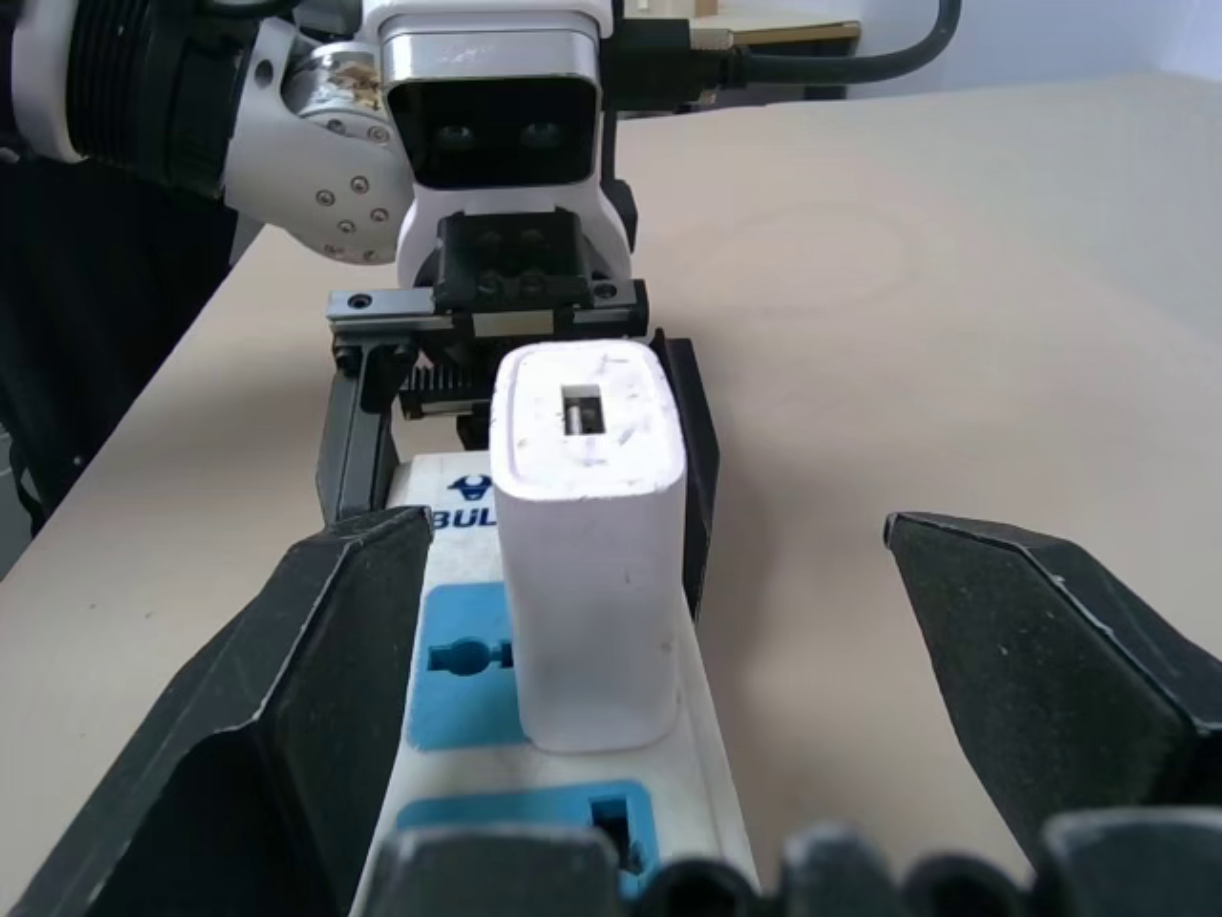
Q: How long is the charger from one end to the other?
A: 60 millimetres.
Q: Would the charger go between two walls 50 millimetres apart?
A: Yes.
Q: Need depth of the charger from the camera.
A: 95 millimetres.
